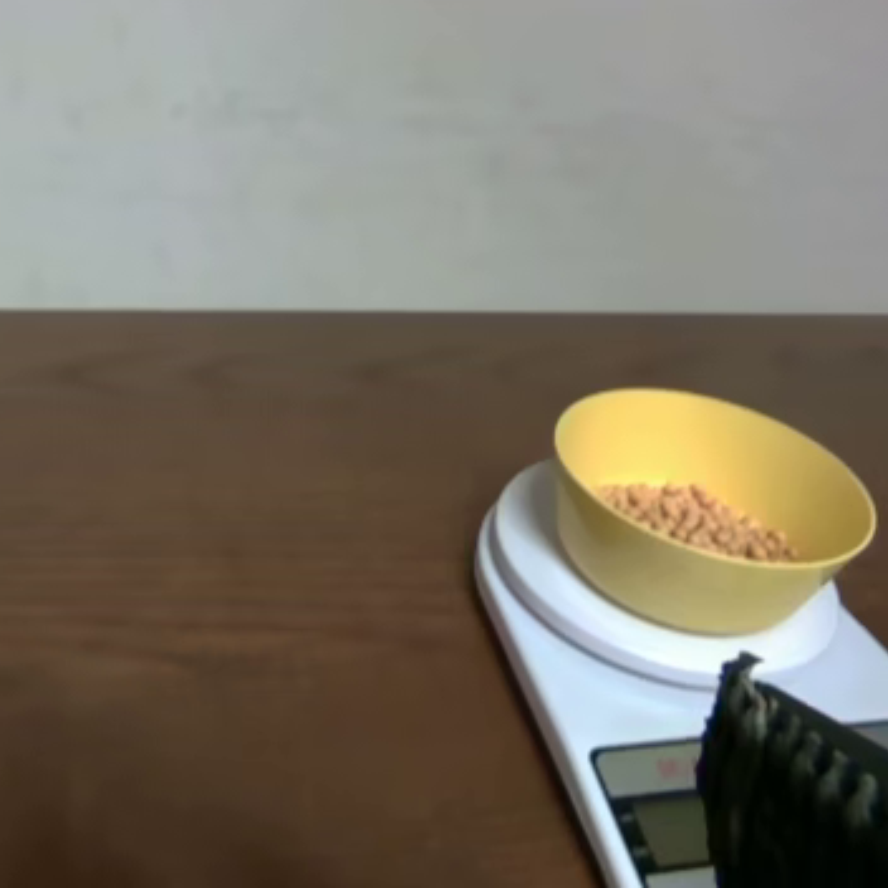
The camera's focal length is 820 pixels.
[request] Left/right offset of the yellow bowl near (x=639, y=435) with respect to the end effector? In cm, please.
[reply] 13.8 centimeters to the right
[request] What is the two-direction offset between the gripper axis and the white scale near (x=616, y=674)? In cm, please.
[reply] 10.5 centimeters to the right, 13.7 centimeters down
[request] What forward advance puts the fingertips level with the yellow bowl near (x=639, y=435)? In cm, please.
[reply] About 25.7 centimeters
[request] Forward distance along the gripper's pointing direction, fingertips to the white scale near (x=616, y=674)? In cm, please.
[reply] About 15.8 centimeters
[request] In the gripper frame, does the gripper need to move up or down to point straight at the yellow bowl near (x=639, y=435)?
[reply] Down
